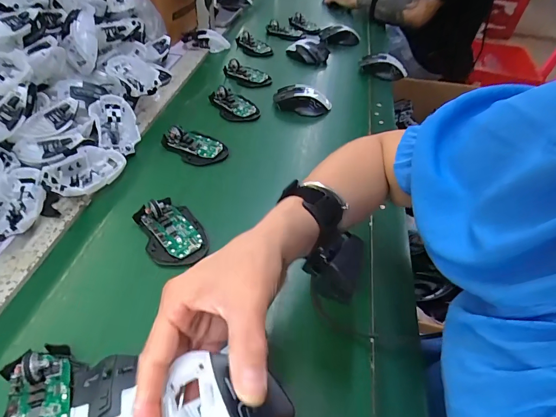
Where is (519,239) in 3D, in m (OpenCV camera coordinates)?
(0.146, 0.018, 0.207)

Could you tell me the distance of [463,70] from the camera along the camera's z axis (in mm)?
1272

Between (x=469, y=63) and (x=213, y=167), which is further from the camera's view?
(x=469, y=63)

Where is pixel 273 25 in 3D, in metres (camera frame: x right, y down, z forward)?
(-0.012, -0.487, 0.913)

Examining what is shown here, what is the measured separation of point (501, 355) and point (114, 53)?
791mm

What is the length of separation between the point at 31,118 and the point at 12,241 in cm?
17.5

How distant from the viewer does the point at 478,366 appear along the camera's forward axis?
22.9cm

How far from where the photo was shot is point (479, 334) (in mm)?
232

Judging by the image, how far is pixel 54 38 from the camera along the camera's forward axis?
1.920 ft

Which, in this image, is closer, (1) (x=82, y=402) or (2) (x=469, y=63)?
(1) (x=82, y=402)

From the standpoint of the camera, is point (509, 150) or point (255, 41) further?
point (255, 41)

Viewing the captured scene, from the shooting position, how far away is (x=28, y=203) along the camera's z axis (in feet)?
1.517

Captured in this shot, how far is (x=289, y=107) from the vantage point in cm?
65.4

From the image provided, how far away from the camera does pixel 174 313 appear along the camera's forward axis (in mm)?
206

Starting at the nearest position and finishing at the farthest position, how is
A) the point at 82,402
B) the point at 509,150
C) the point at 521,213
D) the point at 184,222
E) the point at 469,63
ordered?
the point at 521,213 → the point at 509,150 → the point at 82,402 → the point at 184,222 → the point at 469,63

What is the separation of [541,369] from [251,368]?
0.164 m

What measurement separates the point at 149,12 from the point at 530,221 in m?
0.816

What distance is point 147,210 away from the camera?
17.88 inches

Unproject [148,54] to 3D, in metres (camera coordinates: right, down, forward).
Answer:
(-0.277, -0.331, 0.735)

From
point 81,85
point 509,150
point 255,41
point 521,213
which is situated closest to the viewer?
point 521,213

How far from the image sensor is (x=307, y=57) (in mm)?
840

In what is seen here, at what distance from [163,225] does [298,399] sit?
0.263 m

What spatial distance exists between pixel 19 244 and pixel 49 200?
0.238ft
